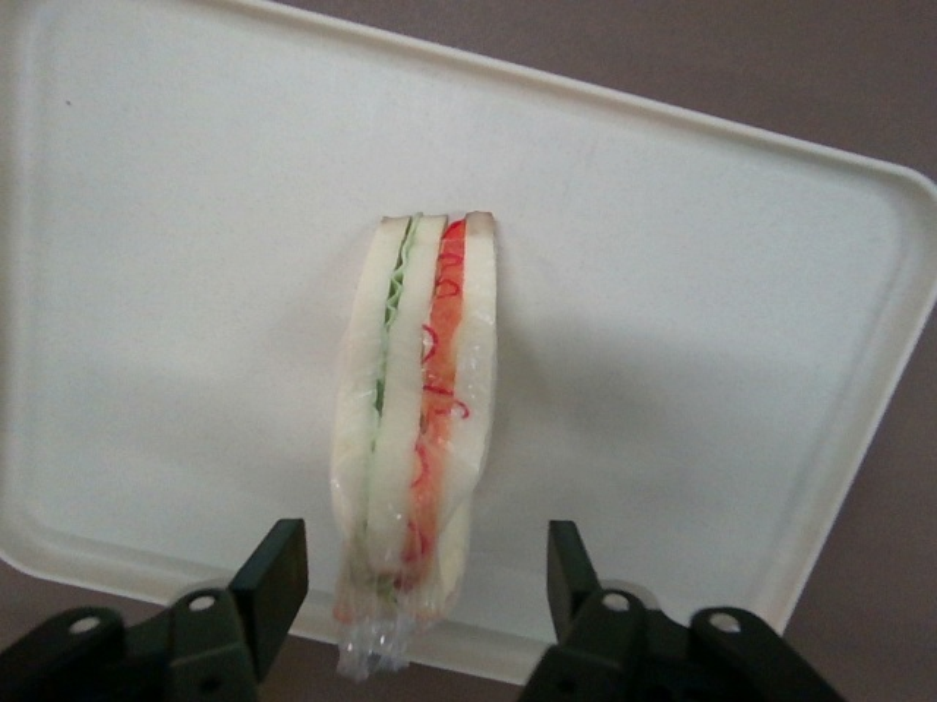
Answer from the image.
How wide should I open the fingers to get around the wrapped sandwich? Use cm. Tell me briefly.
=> 4.9 cm
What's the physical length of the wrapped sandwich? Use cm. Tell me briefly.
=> Best guess, 16.5 cm.
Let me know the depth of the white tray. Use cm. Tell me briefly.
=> 24.0 cm from the camera.
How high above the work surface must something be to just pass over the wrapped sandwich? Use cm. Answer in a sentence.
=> Its top is 8.6 cm up.
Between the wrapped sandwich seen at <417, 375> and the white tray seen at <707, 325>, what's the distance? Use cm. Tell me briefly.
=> roughly 12.9 cm
